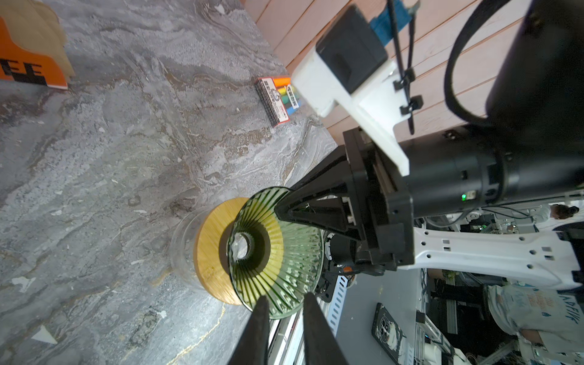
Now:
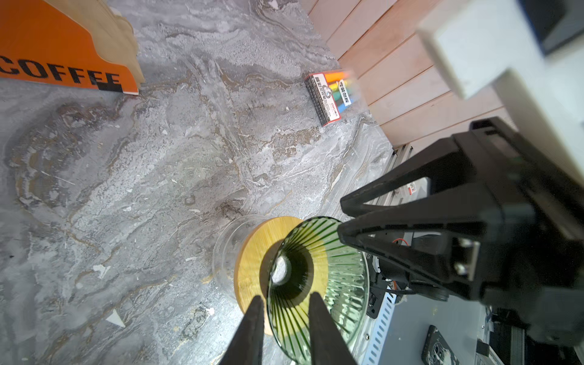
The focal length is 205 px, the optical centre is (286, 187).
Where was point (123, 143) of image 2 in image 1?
[50, 141]
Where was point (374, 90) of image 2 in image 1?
hidden
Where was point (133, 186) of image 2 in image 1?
[64, 187]
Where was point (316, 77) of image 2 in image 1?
[264, 80]
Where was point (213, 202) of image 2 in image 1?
[162, 201]
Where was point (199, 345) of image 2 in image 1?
[151, 351]
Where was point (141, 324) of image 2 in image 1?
[79, 337]
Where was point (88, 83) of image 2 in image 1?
[2, 73]
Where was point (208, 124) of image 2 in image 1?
[152, 122]
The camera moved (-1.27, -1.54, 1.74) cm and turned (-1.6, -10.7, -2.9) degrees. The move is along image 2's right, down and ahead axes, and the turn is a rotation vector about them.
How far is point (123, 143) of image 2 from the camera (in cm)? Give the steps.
Match in image 1: (50, 141)
Lens distortion: small
Without the rotation = (50, 141) rotated by (1.6, 10.7, 2.9) degrees = (125, 134)
Disparity in y = 134 - 143 = -9 px, too small to triangulate
Depth ~ 23.3 cm
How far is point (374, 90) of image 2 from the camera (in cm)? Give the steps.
Match in image 1: hidden, so can't triangulate
Depth ~ 52.3 cm
